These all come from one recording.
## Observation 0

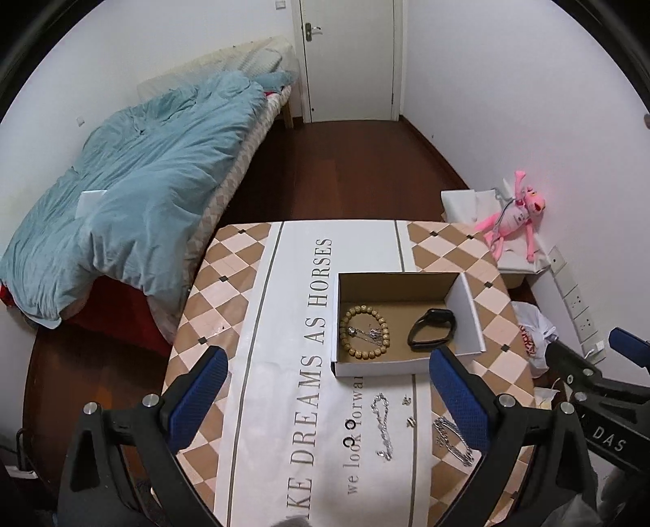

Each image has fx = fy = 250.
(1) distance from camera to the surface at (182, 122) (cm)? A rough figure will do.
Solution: 81 cm
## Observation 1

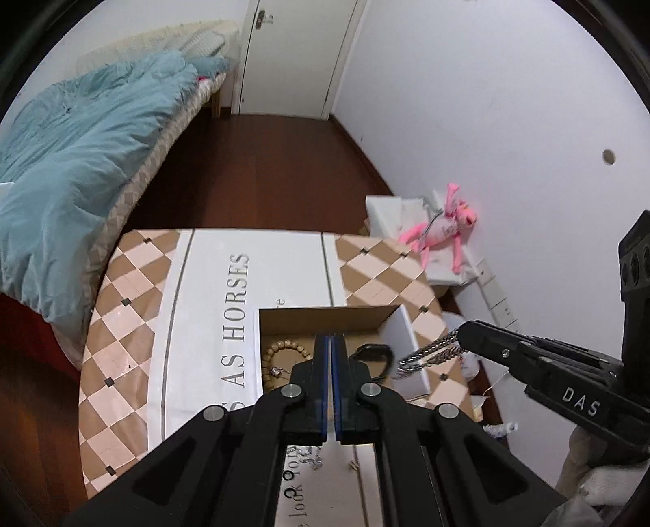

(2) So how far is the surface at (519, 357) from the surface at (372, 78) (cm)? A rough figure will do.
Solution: 192 cm
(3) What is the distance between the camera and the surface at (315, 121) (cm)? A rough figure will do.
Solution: 207 cm
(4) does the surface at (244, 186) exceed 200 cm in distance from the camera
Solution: No
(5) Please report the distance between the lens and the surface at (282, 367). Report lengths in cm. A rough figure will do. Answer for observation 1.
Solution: 29 cm
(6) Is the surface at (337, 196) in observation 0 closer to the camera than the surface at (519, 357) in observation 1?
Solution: No
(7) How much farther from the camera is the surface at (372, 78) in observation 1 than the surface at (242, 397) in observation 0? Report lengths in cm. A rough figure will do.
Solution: 104 cm
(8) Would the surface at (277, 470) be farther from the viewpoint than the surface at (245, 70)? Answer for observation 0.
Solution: No
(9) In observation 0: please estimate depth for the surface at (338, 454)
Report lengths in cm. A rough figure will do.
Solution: 24 cm
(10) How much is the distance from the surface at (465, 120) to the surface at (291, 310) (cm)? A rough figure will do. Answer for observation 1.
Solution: 103 cm
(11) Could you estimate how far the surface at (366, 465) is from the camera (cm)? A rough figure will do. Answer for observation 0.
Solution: 23 cm
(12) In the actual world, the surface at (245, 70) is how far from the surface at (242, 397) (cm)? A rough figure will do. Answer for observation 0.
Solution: 228 cm
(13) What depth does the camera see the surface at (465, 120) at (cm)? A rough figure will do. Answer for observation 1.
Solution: 76 cm
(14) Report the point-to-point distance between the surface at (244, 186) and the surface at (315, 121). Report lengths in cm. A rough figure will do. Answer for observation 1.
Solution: 137 cm
